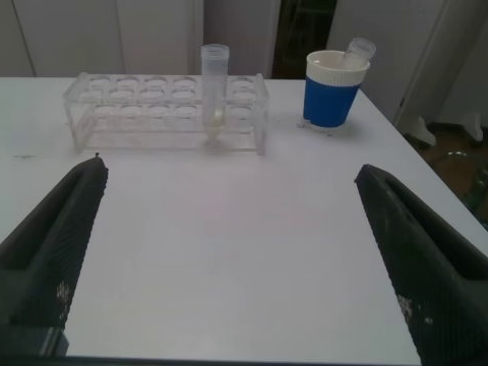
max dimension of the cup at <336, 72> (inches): 4
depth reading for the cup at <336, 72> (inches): 16
